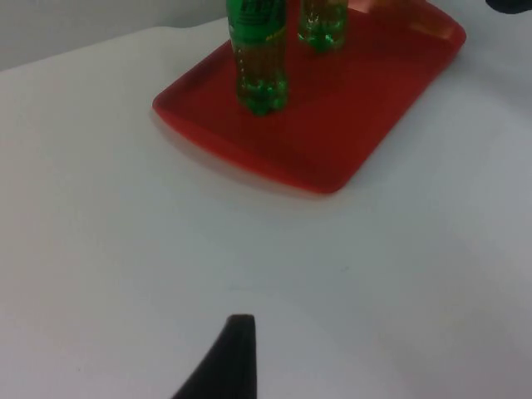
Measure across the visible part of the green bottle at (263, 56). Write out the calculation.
Real span ≈ 5.4 cm
Endpoints: (234, 57), (284, 56)
Apparent span = √((284 − 234)² + (57 − 56)²) = 50 px
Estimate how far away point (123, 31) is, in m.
0.716
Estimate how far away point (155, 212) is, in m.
0.513
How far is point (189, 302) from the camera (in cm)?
44.5
